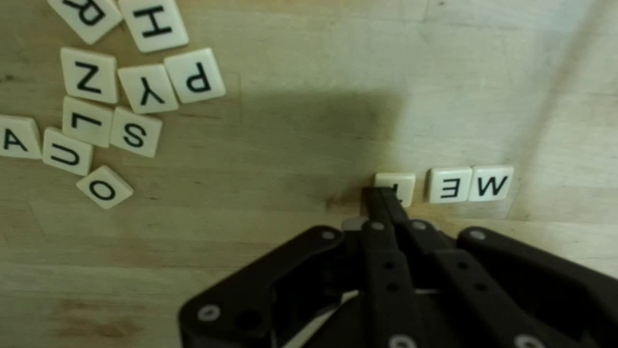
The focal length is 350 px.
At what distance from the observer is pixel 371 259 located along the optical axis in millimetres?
99

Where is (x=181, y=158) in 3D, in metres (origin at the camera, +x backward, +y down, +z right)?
(-0.162, -0.008, -0.060)

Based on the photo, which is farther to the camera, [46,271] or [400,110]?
[46,271]

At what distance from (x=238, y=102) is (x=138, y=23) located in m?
0.045

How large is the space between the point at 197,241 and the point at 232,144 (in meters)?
0.065

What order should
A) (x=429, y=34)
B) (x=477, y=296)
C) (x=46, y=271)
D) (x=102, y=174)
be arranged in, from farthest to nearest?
(x=46, y=271)
(x=102, y=174)
(x=429, y=34)
(x=477, y=296)

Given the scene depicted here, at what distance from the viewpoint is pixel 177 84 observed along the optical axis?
0.454ft

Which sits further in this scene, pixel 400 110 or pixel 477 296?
pixel 400 110

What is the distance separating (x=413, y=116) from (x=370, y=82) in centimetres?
2.5

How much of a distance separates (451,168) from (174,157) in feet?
0.423

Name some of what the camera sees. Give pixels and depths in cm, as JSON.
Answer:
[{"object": "half-hidden tile", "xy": [403, 183], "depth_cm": 17.1}]

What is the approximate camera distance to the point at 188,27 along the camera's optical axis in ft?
0.428

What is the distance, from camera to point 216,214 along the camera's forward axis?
18.1 centimetres

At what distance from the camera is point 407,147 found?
16.0 cm

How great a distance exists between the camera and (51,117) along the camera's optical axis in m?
0.150

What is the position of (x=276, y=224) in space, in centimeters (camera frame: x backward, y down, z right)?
(-18.5, 2.5, -1.8)

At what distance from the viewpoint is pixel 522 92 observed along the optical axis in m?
0.146

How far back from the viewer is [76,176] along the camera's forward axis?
0.167 metres
